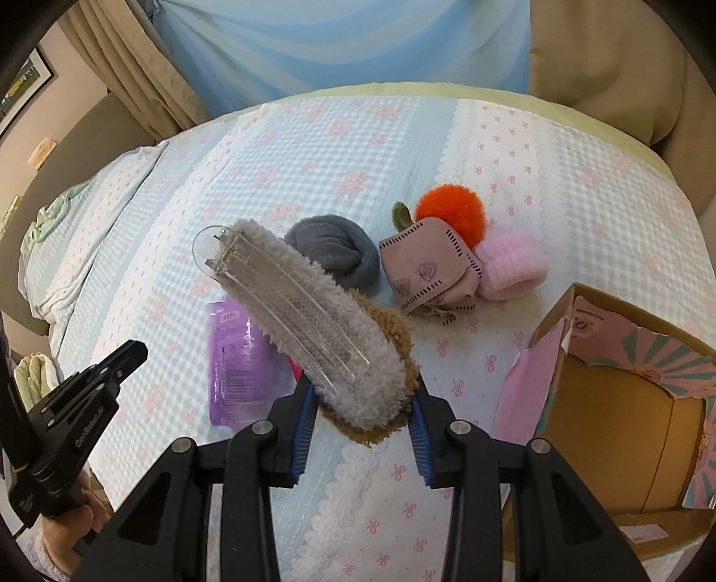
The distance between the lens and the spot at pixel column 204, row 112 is 75.9 centimetres.
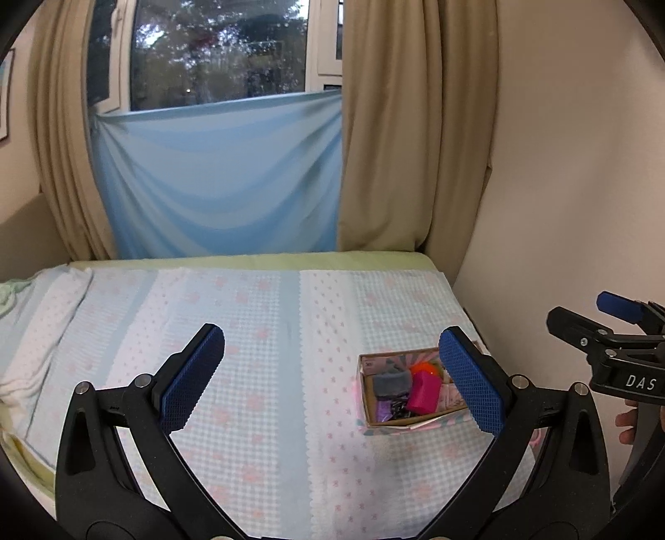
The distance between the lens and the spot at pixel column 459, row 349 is 8.8 centimetres.
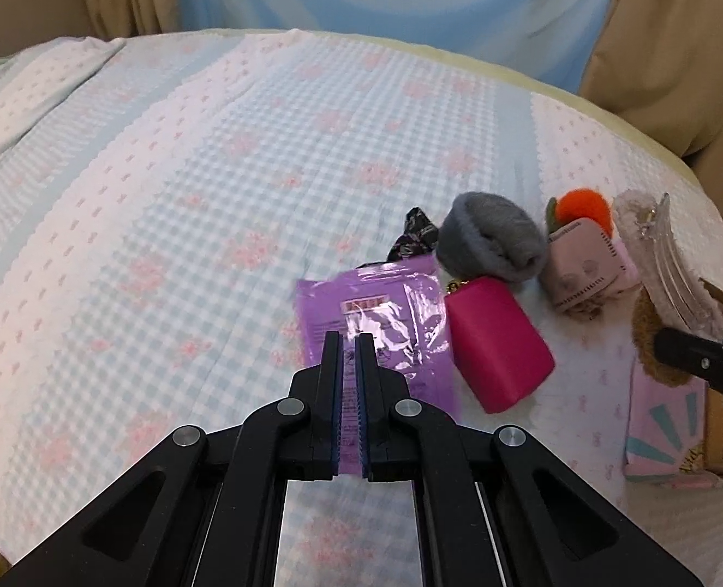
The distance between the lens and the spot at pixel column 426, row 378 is 15.9 centimetres.
